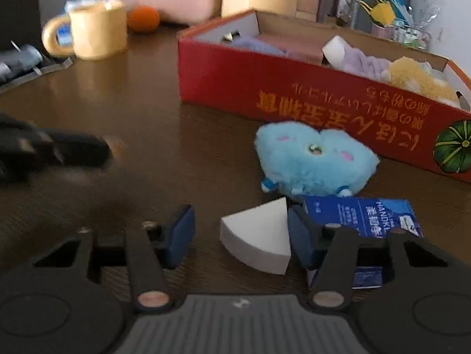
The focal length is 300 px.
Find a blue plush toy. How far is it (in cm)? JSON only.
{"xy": [311, 162], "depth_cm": 18.6}
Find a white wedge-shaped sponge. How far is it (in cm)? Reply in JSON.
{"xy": [258, 239], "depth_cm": 15.1}
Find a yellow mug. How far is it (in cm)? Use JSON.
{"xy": [97, 32], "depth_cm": 39.9}
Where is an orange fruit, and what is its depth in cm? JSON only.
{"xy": [143, 19], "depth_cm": 52.4}
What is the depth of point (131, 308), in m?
0.057
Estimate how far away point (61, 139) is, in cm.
12.1
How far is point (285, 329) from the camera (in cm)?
5.1
